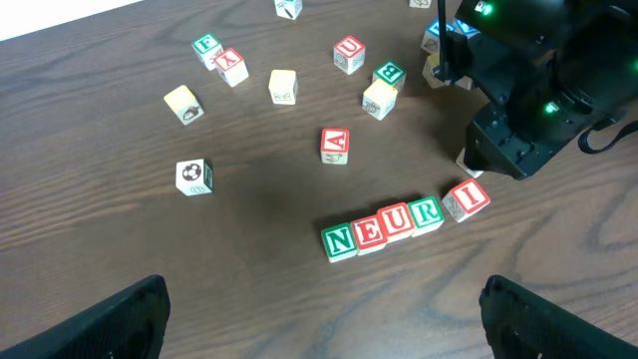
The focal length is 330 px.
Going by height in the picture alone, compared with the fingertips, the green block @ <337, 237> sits higher.
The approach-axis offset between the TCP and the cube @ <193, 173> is 24.6 cm.
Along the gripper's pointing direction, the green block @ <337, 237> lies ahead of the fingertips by 19.0 cm.
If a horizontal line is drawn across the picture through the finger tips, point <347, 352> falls below it.
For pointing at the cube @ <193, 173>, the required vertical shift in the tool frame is down.
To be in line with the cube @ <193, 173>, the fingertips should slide 13.8 cm to the left.
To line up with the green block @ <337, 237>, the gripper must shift right.
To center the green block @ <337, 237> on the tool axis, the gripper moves 1.6 cm to the right and 11.8 cm down.
